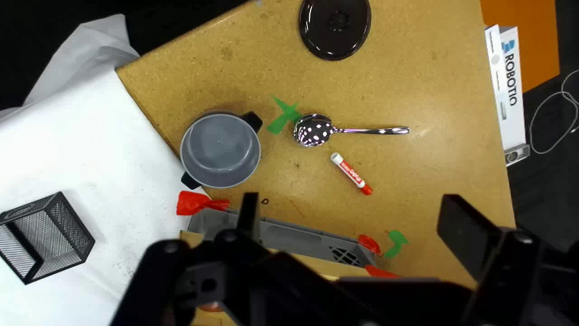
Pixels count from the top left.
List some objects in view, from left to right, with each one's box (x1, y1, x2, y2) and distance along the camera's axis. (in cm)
- black mesh pen holder: [0, 192, 95, 284]; 56.4 cm
- white cloth: [0, 49, 188, 326]; 52.0 cm
- gray pot: [180, 112, 262, 189]; 57.7 cm
- dark round lid: [299, 0, 371, 60]; 53.7 cm
- red marker: [330, 153, 372, 195]; 62.0 cm

